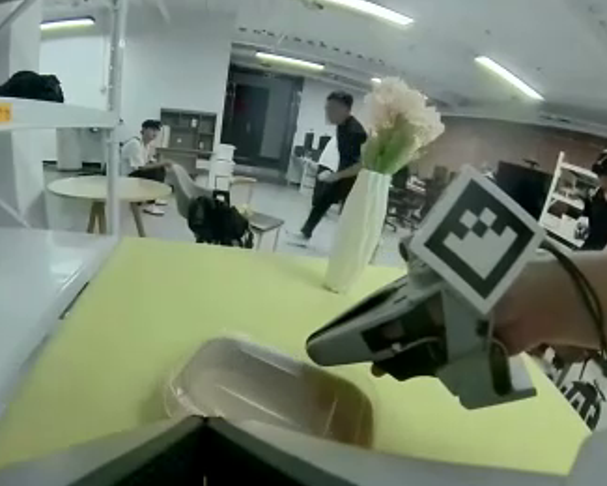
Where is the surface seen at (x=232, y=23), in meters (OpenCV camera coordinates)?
(-0.805, -3.408, 3.820)

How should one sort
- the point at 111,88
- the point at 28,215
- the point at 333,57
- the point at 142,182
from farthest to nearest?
the point at 333,57 > the point at 142,182 > the point at 28,215 > the point at 111,88

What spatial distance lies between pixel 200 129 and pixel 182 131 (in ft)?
0.963

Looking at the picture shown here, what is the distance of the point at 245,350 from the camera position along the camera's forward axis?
0.261 meters

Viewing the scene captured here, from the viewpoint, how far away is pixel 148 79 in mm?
3606

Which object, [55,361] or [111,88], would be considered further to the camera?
[111,88]

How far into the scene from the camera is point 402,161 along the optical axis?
1.590 feet

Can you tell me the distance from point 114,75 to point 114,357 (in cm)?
88.4

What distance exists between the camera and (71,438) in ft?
0.457

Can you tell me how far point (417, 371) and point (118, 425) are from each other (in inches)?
10.77

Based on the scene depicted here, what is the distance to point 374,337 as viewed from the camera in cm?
21.5

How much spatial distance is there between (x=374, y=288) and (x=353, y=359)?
0.401 m

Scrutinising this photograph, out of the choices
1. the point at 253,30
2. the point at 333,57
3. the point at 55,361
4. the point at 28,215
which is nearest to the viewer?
the point at 55,361

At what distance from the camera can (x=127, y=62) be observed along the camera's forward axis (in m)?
3.407

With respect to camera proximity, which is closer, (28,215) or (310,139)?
(28,215)

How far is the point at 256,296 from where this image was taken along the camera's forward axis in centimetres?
45.1

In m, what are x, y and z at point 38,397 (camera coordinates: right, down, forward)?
(-0.227, 0.139, 0.152)

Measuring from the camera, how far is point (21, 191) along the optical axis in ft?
2.454

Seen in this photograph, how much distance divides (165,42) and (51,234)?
426.1cm

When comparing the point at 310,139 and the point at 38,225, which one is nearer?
the point at 38,225

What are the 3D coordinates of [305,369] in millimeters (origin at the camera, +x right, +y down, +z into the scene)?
(7, 121, 266)

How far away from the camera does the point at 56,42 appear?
2.822 m

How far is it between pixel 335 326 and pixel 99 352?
0.248 metres
